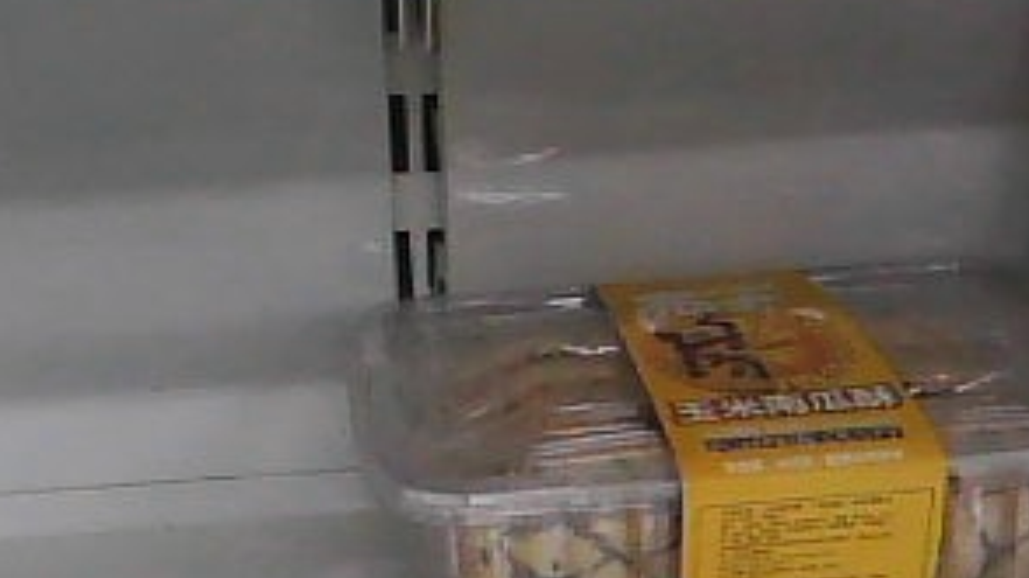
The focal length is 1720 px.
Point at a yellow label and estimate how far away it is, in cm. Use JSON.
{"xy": [810, 460], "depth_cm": 46.6}
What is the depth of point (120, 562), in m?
0.610
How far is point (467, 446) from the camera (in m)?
0.493
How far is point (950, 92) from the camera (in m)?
0.602
